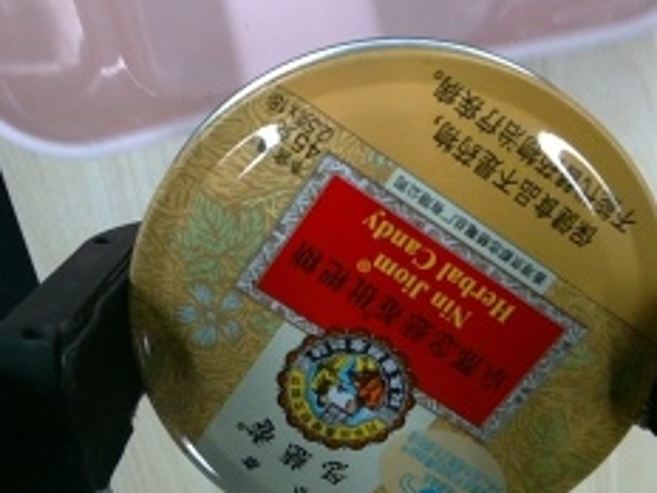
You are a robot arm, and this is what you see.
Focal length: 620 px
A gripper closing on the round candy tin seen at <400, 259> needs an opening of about 6.2 cm.
